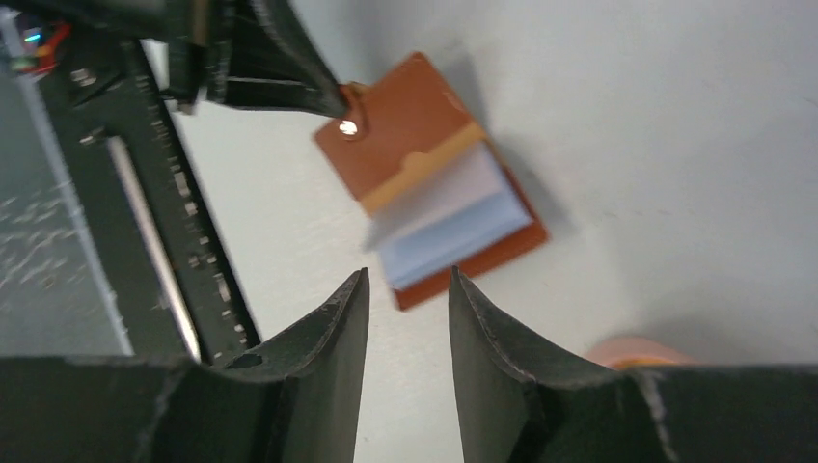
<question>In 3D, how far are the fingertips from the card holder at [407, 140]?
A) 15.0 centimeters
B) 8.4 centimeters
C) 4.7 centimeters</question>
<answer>A</answer>
